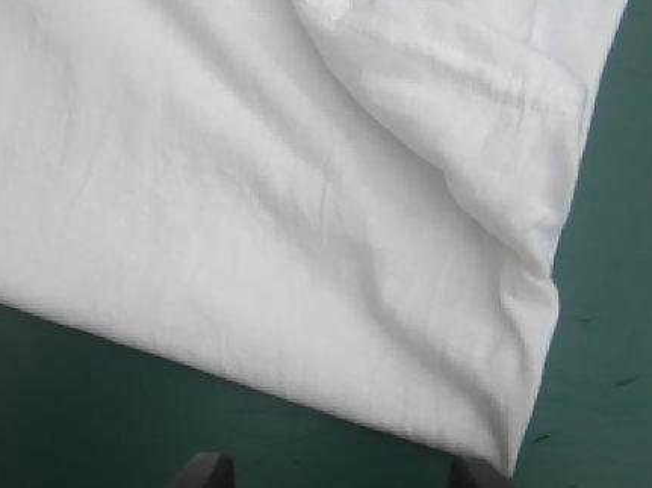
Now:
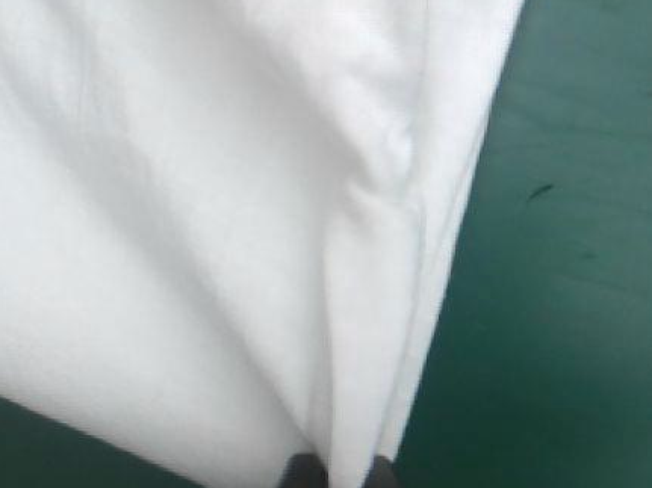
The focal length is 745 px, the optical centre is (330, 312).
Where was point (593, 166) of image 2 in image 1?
[580, 427]
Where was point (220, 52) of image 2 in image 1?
[342, 326]
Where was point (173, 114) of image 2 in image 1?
[304, 361]
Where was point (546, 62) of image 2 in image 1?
[552, 357]
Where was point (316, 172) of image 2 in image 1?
[401, 412]
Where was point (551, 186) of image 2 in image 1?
[552, 436]
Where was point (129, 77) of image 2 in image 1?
[277, 334]
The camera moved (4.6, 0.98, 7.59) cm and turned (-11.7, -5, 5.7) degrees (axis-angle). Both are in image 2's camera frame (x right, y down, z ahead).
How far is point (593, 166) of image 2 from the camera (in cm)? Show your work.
Same point in image 1: (580, 427)
Lens distortion: small
Corrected for the turn = (580, 427) rotated by (11.7, 5, -5.7) degrees = (656, 246)
Parallax in y = 246 - 166 = 80 px
Pixels from centre = 246 - 312 = -66 px
Depth = (focal length * move down - pixels from centre * move ahead) / parallax = (745 * 0.98 - (-66) * 7.59) / 80 = (730.1 - (-500.94)) / 80 = 1231.04 / 80 = 15.4 cm
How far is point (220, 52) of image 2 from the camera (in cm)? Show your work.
Same point in image 1: (342, 326)
Lens distortion: small
Corrected for the turn = (342, 326) rotated by (11.7, 5, -5.7) degrees = (402, 167)
Parallax in x = 402 - 220 = 182 px
Pixels from centre = 402 - 330 = 72 px
Depth = (focal length * move right - pixels from centre * move ahead) / parallax = (745 * 4.6 - 72 * 7.59) / 182 = (3427 - 546.48) / 182 = 2880.52 / 182 = 15.8 cm
